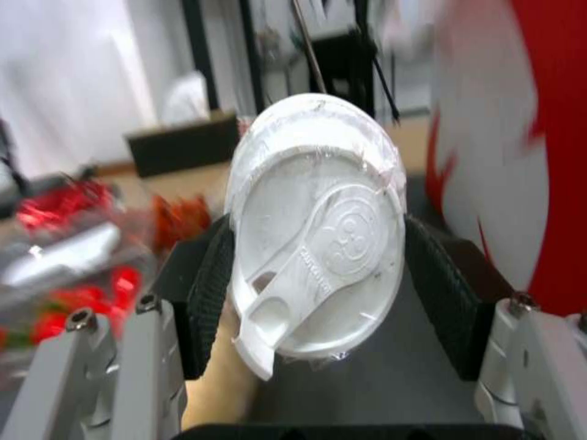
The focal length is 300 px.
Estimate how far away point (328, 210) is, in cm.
11.3
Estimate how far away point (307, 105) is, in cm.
12.3
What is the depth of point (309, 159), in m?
0.111
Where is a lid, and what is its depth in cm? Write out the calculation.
Position in the image: (318, 244)
Endpoints: (234, 240), (404, 230)
Size in the image = sqrt((404 - 234)^2 + (240 - 230)^2) = 170 px
True size: about 6.7 cm
Distance from the camera = focal length * true size / size in the image = 300 * 6.7 / 170 = 11.8 cm
